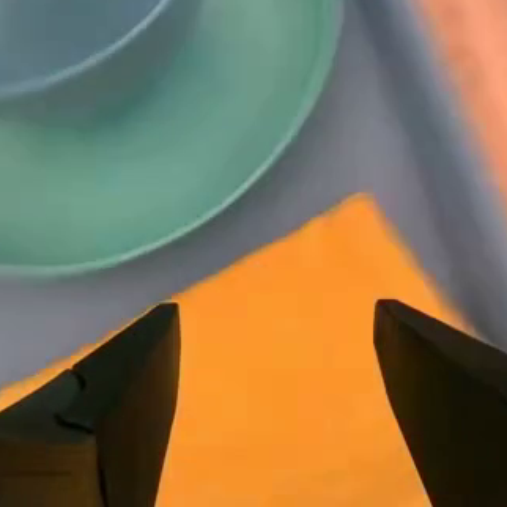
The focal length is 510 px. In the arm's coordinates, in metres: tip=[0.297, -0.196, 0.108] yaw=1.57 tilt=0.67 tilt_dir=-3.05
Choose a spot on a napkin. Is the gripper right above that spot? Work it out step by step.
Napkin: at (270, 397)
Spot straight below the gripper: (269, 357)
Gap right in the image: about 0.000 m
Gap up in the image: about -0.016 m
Image right, in the arm's axes = (cos(yaw), sin(yaw)) = (cos(1.57), sin(1.57)) = (0.001, 1.000)
Image up, in the arm's axes = (-sin(yaw), cos(yaw)) = (-1.000, 0.001)
Move = gap right * image right + gap up * image up = 0.000 * (0.001, 1.000) + (-0.016) * (-1.000, 0.001) = (0.016, 0.000) m
New position = tip + move = (0.297, -0.196) + (0.016, 0.000) = (0.313, -0.196) m
Distance to move = sqrt(0.016^2 + 0.000^2) = 0.016 m
Lined up (within 0.02 m)? 0.016 < 0.02, so yes
